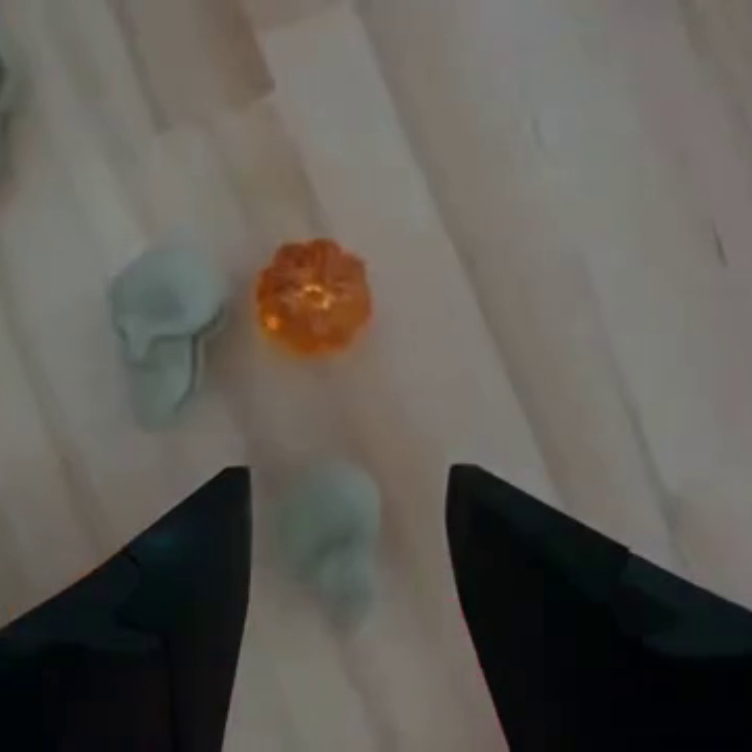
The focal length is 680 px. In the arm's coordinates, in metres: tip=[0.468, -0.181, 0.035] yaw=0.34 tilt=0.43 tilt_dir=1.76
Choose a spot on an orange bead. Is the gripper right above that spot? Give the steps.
Orange bead: pixel (314, 295)
Spot straight below the gripper: (324, 479)
Gap right in the image ≈ -0.004 m
Gap up in the image ≈ 0.036 m
Image right, in the arm's axes = (cos(yaw), sin(yaw)) = (cos(0.34), sin(0.34)) = (0.943, 0.333)
Image up, in the arm's axes = (-sin(yaw), cos(yaw)) = (-0.333, 0.943)
Move = gap right × image right + gap up × image up = -0.004 × (0.943, 0.333) + 0.036 × (-0.333, 0.943) = (-0.016, 0.033) m
Goal = tip + move = (0.468, -0.181) + (-0.016, 0.033) = (0.452, -0.148) m
Length of the move = √((-0.016)² + 0.033²) = 0.037 m
Lined up (within 0.02 m)? 0.037 ≥ 0.02, so no
